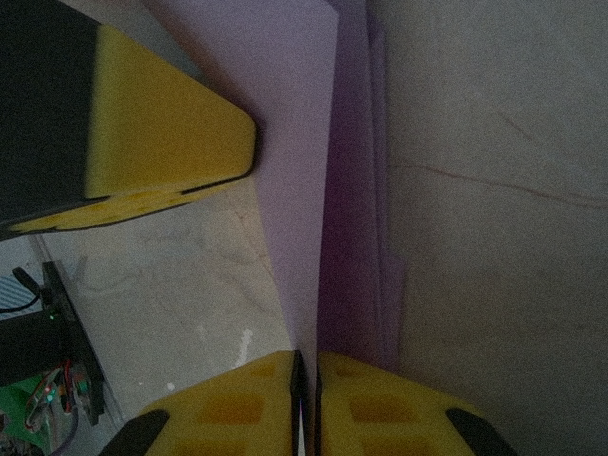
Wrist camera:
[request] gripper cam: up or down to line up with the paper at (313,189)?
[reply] Up.
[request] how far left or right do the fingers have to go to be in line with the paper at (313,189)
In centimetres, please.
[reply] Right by 0.2 centimetres.
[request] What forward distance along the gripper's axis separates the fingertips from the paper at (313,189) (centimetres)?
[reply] 1.4 centimetres.
